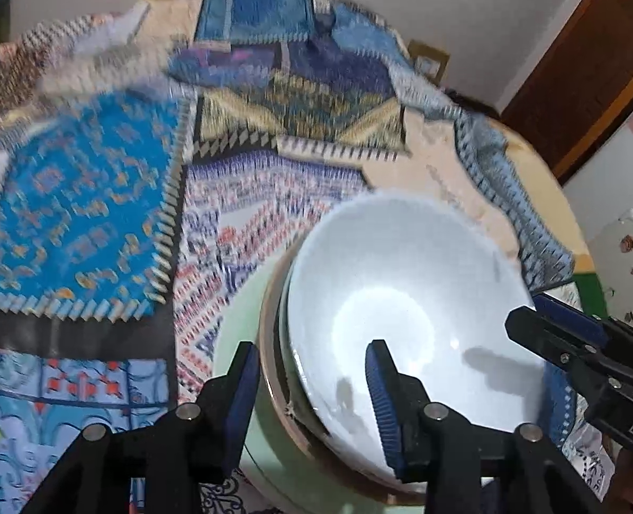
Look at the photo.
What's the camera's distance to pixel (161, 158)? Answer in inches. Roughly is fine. 10 inches
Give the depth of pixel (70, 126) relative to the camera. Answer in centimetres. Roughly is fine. 23 centimetres
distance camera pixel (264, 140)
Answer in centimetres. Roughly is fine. 29 centimetres
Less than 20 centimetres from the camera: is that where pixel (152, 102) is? No
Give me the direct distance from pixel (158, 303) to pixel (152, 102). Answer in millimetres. 243 millimetres
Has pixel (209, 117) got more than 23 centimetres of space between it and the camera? Yes
